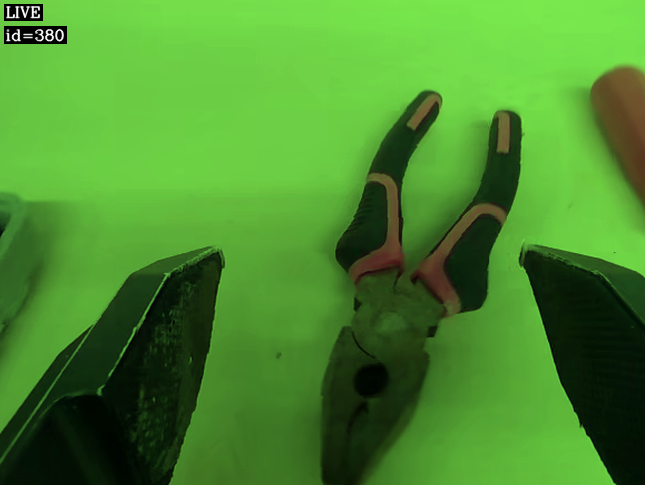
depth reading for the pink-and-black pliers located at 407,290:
13.6 cm
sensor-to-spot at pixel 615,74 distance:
19.3 cm
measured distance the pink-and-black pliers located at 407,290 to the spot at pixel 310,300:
3.6 cm
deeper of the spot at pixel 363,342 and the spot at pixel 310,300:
the spot at pixel 310,300
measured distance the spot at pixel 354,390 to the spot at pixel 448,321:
4.5 cm
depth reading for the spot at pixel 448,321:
14.6 cm
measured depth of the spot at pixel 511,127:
17.9 cm
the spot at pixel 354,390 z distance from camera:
11.9 cm
